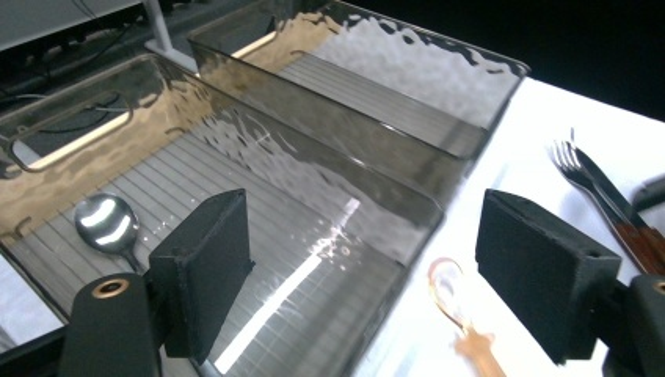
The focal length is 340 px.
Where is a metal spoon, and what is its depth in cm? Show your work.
Position in the image: (105, 220)
Endpoints: (102, 252), (128, 206)
Span in pixels = sqrt((128 - 102)**2 + (252 - 206)**2) = 53 px
Real span ~ 3.6 cm
Depth = focal length * real span / span in pixels = 340 * 3.6 / 53 = 23.1 cm
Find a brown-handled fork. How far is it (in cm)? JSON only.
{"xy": [585, 178], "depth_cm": 30.6}
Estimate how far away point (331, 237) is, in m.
0.257
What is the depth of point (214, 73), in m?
0.305
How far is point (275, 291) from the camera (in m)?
0.230
